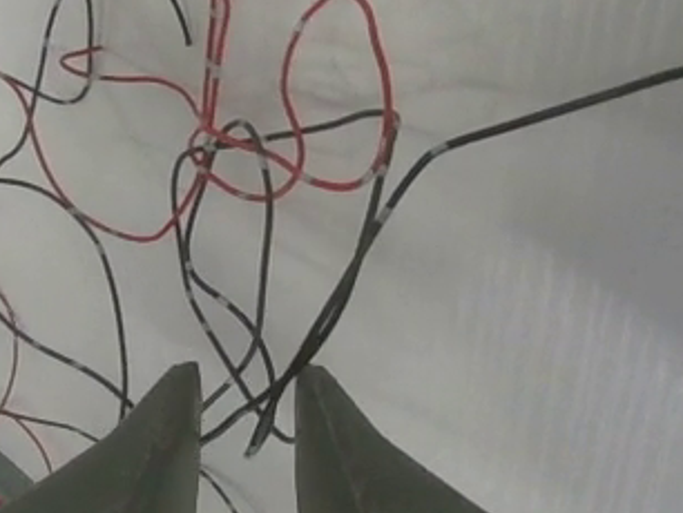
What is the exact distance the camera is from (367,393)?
8.70 inches

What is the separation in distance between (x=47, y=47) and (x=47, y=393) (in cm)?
14.1

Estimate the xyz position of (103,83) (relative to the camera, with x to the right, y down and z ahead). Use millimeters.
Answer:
(-73, -53, 263)

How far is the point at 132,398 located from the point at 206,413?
0.040 metres

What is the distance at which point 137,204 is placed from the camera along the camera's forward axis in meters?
0.267

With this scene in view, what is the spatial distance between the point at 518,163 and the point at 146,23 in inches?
4.75

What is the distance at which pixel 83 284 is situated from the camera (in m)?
0.301

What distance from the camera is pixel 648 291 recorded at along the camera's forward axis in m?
0.167

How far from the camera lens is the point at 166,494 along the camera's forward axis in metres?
0.087

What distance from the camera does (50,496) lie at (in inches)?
3.37

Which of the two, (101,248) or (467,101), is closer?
(467,101)

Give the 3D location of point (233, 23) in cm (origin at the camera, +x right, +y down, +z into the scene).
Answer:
(-2.8, -5.9, 22.0)

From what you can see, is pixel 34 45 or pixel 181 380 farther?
pixel 34 45

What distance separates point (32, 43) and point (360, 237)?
14.7 cm

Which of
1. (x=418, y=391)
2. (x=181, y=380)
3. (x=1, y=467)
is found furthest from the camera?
(x=1, y=467)

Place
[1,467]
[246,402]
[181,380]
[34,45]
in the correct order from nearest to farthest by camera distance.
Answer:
[181,380], [246,402], [34,45], [1,467]

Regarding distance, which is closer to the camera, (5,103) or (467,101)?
(467,101)

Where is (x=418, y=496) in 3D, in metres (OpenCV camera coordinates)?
(0.008, 0.024, 0.089)

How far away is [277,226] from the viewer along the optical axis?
22.8 centimetres

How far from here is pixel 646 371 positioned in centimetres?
17.1

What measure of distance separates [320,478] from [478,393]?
4.19 inches

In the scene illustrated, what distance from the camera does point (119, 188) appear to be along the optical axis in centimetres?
27.1
